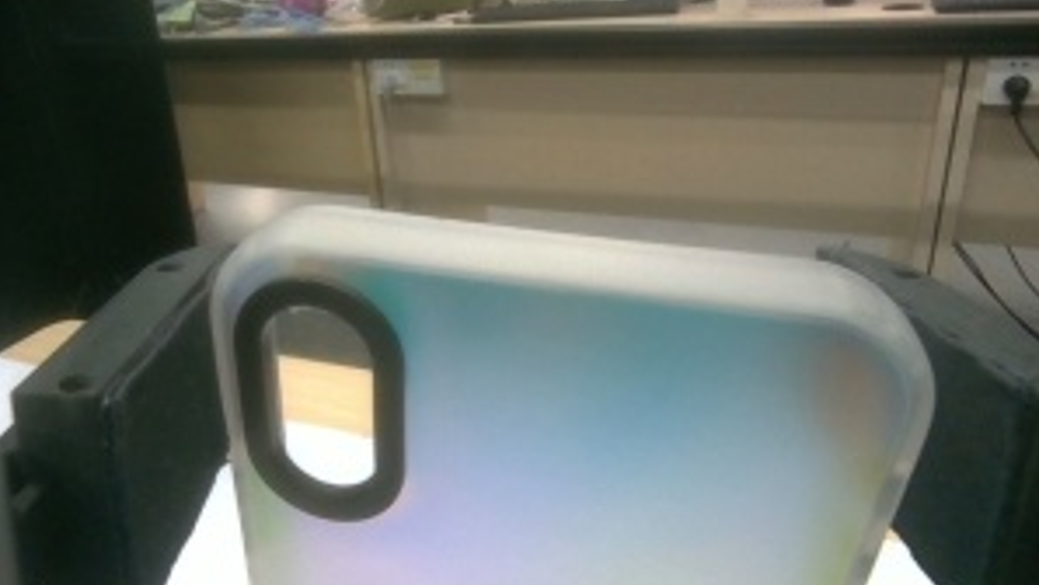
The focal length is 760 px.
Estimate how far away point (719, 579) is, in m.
0.082
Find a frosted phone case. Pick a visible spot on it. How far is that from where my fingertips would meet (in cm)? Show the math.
Where the fingertips would meet: at (513, 278), depth ≈ 11.2 cm
Frosted phone case: at (657, 402), depth ≈ 7.4 cm
Forward = object depth − fingertip depth = 7.4 − 11.2 = -3.8 cm
Right of the fingertips ≈ 1.1 cm
Down from the fingertips ≈ 1.0 cm
Distance = √(forward² + right² + down²) = √((-3.8)² + 1.1² + 1.0²) = 4.1 cm
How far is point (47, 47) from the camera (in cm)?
139.2
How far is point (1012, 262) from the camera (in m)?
1.538
